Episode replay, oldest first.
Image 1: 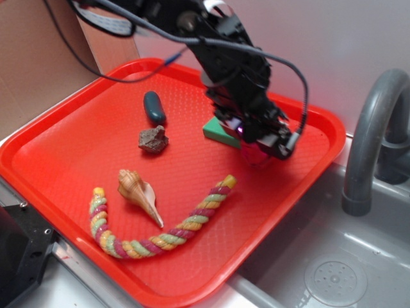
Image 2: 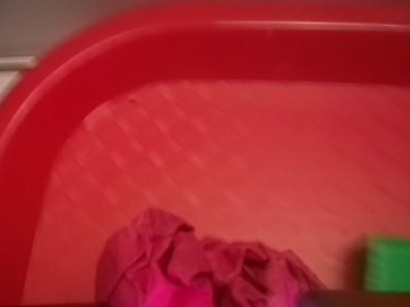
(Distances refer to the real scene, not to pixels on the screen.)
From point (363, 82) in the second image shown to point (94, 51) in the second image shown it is 81 mm.
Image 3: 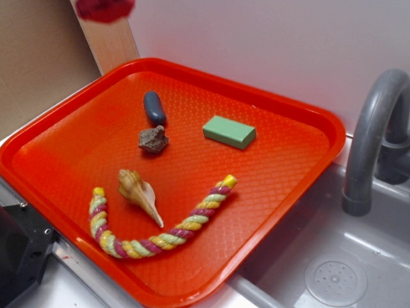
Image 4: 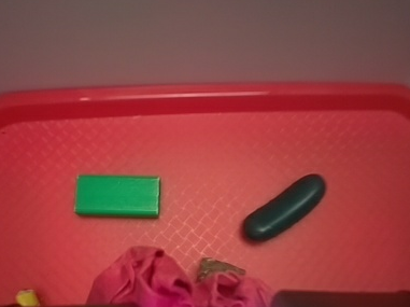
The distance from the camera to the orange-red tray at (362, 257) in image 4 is 277 mm.
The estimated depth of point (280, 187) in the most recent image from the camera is 289 mm.
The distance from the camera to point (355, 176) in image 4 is 299 mm.
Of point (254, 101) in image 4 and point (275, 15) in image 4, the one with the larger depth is point (254, 101) in image 4.
